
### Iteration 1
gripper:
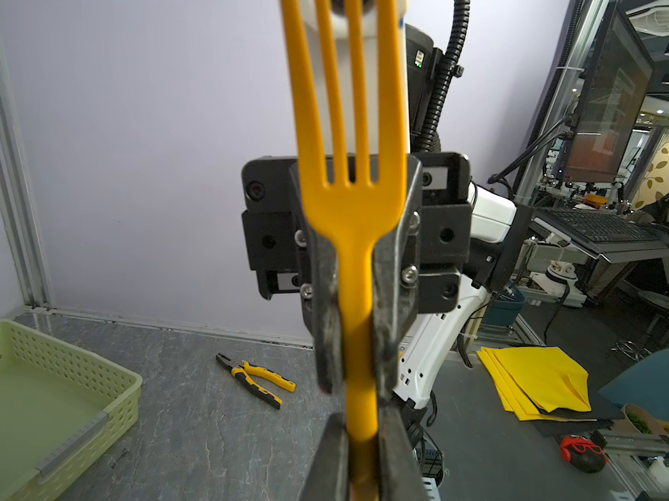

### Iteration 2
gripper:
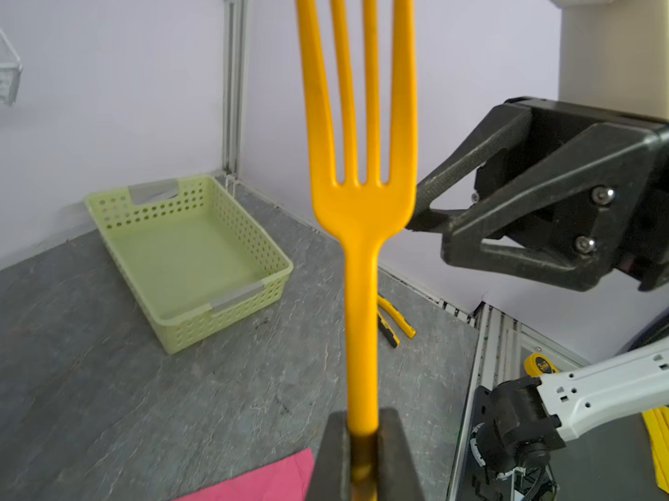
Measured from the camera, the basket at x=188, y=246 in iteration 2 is 616 millimeters away.
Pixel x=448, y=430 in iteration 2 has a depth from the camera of 478 millimeters.
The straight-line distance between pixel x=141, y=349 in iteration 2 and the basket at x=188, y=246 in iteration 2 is 203 millimeters.
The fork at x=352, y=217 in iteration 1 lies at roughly 67 millimeters from the camera.
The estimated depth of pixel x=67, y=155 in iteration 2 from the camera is 554 millimeters.
